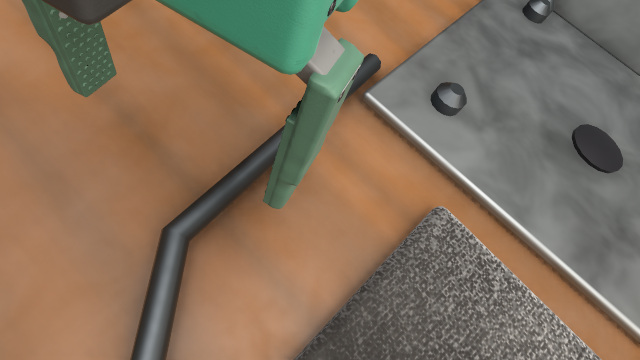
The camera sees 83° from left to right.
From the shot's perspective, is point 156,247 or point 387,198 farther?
point 387,198

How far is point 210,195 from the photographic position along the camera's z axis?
0.20 meters

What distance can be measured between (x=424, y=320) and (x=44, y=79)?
0.876 feet

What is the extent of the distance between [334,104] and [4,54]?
23.5cm

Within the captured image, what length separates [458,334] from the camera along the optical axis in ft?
0.65

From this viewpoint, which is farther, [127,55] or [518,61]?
[518,61]

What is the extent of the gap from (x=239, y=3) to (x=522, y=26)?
0.39 meters

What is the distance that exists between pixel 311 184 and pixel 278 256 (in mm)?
53

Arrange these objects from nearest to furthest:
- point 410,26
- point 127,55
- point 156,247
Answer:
1. point 156,247
2. point 127,55
3. point 410,26

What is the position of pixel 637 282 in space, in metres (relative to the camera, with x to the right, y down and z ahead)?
(0.225, 0.073, 0.255)

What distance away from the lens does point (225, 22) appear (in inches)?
3.38

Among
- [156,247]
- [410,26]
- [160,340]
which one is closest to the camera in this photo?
[160,340]

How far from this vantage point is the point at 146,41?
254mm

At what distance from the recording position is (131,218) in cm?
19.7

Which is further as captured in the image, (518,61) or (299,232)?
(518,61)

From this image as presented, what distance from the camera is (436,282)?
21.0cm

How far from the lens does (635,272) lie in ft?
0.85

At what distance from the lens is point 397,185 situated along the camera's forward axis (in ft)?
0.83

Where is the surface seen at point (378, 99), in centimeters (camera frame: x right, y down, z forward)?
(4.4, -6.1, 27.2)

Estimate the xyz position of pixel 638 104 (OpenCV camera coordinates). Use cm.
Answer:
(31.9, -7.6, 36.1)

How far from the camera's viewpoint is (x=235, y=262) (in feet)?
0.66

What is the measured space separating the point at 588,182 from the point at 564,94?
0.312 ft

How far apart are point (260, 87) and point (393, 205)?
12.7 cm
